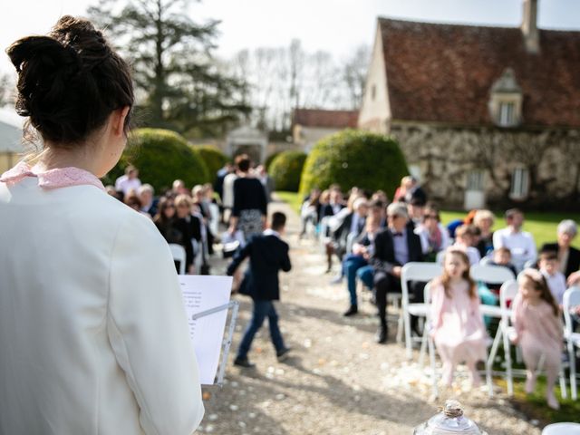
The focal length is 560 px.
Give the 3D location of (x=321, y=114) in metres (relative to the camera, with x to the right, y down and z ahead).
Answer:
(3.10, -10.21, 55.25)

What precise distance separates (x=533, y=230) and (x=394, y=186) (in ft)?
17.8

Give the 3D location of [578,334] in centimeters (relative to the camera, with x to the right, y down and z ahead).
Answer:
(313, 127, 603)

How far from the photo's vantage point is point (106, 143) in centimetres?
141

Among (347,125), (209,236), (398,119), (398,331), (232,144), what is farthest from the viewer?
(347,125)

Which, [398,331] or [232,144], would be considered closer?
[398,331]

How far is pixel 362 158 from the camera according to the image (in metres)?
22.6

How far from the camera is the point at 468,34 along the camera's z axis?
3031cm

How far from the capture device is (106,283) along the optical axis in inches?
48.4

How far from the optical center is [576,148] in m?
28.3

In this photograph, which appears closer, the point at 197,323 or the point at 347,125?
the point at 197,323

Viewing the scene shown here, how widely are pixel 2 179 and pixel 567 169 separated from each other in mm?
30909

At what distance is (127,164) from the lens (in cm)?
198

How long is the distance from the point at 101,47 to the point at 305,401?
181 inches

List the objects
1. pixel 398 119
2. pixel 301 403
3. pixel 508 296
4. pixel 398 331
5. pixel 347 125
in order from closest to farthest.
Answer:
1. pixel 301 403
2. pixel 508 296
3. pixel 398 331
4. pixel 398 119
5. pixel 347 125

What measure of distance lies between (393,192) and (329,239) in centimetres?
1145

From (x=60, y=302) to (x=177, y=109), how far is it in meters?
32.8

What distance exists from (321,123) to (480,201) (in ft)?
92.2

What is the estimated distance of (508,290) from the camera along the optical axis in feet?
20.7

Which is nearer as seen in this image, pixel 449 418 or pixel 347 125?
pixel 449 418

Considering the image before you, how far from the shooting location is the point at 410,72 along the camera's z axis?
2881 centimetres

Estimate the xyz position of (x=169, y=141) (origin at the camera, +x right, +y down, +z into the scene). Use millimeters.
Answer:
(-4232, -2667, 19609)

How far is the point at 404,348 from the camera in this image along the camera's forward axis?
275 inches
